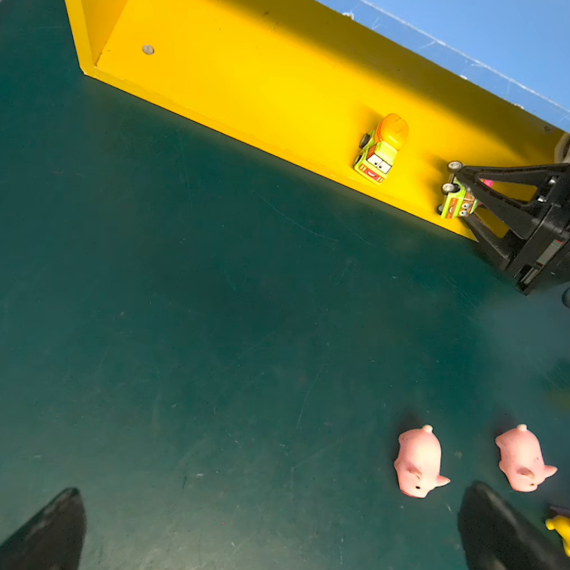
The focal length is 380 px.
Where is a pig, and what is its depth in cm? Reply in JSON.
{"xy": [523, 465], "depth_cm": 30.2}
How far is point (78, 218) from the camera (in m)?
0.275
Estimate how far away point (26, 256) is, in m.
0.259
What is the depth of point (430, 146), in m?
0.372
